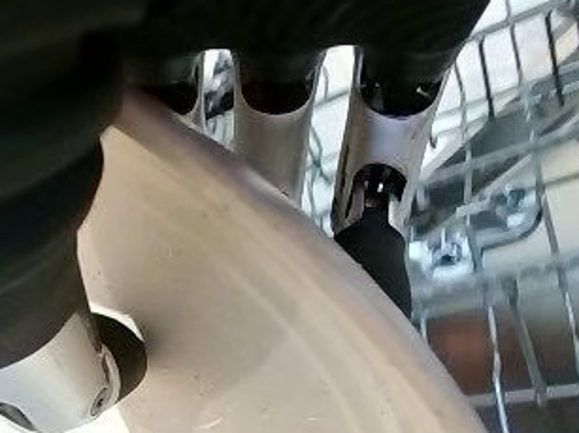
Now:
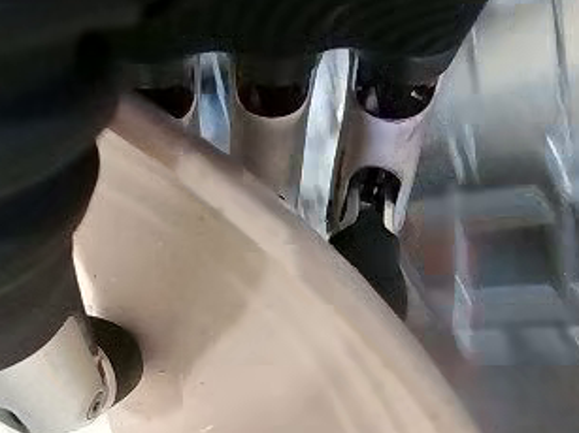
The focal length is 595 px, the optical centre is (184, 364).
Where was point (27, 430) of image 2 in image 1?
on the gripper
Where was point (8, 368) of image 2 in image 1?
on the gripper
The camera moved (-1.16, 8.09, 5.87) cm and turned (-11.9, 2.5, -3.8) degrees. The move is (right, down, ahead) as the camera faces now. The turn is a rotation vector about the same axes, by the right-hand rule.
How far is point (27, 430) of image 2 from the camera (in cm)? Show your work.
Same point in image 1: it moves with the camera, so can't triangulate
Depth by eye ~ 10.6 cm
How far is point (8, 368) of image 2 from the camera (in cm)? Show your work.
Same point in image 1: it moves with the camera, so can't triangulate
Depth by eye ~ 8.3 cm
